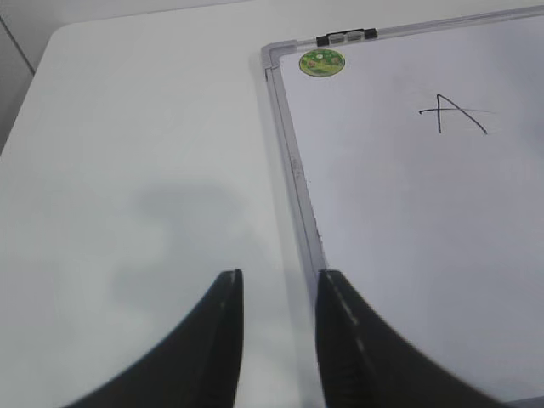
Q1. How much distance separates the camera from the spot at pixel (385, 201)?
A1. 16.0 in

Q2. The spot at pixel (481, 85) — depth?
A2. 19.6 in

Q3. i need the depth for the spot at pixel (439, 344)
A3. 12.7 in

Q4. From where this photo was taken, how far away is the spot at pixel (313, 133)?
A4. 18.5 in

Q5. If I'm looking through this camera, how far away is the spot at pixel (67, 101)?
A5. 21.1 in

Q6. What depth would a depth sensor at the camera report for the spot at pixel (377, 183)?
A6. 16.6 in

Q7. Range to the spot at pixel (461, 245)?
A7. 14.7 in

